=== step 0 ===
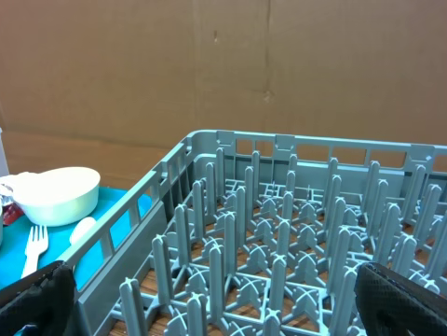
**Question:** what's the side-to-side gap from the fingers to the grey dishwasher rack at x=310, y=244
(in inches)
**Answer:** right by 4.5

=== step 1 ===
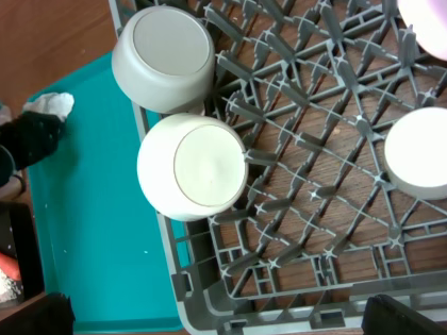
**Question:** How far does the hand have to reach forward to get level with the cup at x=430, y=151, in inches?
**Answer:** 6.3

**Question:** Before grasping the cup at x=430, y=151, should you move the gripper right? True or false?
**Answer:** true

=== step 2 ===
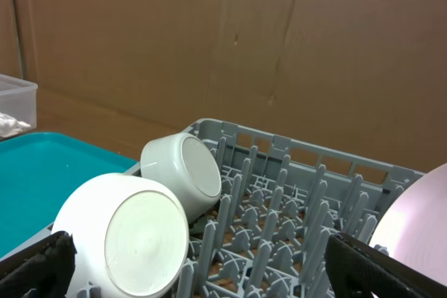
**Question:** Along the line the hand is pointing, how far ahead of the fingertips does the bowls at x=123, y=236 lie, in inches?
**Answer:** 3.2

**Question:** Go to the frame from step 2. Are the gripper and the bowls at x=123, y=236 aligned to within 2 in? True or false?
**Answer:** false

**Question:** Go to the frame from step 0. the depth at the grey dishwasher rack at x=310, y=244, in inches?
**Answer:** 14.4

